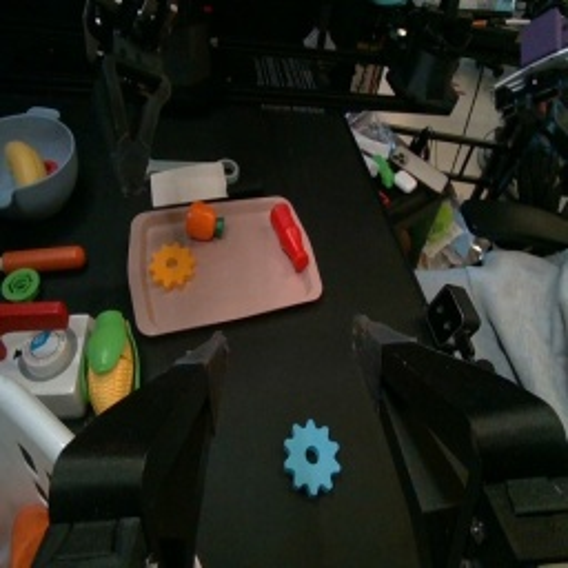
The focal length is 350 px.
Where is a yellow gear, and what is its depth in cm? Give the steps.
Pixel: (174, 265)
Edges: (149, 266), (194, 266)
Span in the image = 194 - 149 = 45 px
Actual span ~ 5.3 cm
Depth = focal length * actual span / span in the image = 350 * 5.3 / 45 = 41.2 cm
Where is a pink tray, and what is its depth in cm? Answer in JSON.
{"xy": [240, 300], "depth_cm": 42.1}
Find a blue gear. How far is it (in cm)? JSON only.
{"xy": [313, 460], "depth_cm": 33.0}
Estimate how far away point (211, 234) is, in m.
0.456
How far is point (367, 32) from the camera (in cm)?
92.4
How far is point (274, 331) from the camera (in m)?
0.406
